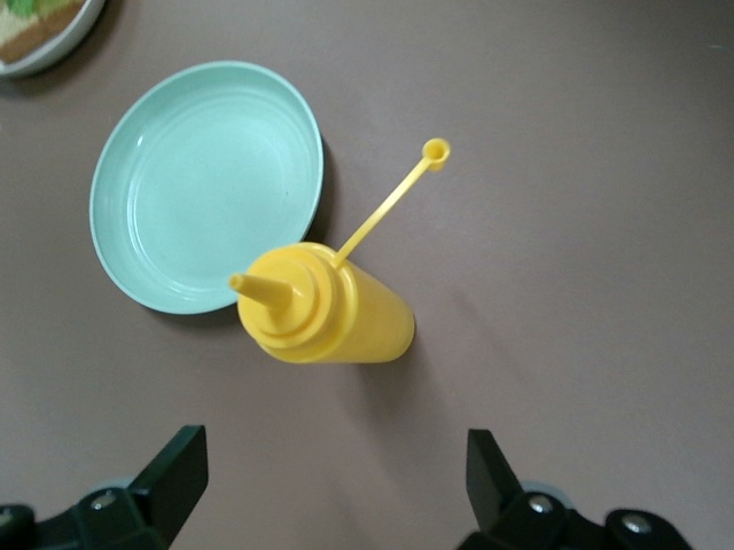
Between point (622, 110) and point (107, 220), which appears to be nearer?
point (622, 110)

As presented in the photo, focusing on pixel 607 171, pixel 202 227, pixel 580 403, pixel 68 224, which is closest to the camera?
pixel 580 403

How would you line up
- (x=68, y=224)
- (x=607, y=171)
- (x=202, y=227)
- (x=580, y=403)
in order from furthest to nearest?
(x=68, y=224) → (x=202, y=227) → (x=607, y=171) → (x=580, y=403)

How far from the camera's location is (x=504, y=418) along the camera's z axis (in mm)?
272

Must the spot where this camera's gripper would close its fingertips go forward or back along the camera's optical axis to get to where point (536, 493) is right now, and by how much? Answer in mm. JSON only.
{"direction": "back", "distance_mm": 55}

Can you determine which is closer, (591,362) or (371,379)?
(591,362)

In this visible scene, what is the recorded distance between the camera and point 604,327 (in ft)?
0.881

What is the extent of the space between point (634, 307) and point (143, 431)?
352 mm

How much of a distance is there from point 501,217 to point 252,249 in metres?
0.180

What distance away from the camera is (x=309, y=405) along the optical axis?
30.5cm

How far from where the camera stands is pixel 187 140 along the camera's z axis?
1.200 feet

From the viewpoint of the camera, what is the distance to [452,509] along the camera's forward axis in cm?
26.9

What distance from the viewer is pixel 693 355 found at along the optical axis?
0.254m

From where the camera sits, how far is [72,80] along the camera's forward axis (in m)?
0.424

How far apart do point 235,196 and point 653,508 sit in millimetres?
340

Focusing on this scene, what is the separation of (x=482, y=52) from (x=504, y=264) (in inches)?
6.28

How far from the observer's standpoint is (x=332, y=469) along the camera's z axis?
29.2 cm

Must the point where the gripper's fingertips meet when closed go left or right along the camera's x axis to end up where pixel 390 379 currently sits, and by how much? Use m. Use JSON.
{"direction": "right", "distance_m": 0.025}

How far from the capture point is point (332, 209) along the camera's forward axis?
328 millimetres

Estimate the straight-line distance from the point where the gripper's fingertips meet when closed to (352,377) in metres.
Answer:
0.137

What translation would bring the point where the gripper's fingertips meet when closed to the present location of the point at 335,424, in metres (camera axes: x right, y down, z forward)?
(-0.012, 0.039, 0.133)

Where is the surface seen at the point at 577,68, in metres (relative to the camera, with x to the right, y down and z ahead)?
(0.143, -0.144, 0.303)

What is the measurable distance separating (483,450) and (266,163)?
27.9cm

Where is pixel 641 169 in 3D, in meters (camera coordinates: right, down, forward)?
(0.173, -0.069, 0.280)

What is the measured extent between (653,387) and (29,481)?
458 mm

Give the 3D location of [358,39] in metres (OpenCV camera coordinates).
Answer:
(-0.009, -0.189, 0.351)

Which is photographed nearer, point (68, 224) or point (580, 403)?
point (580, 403)
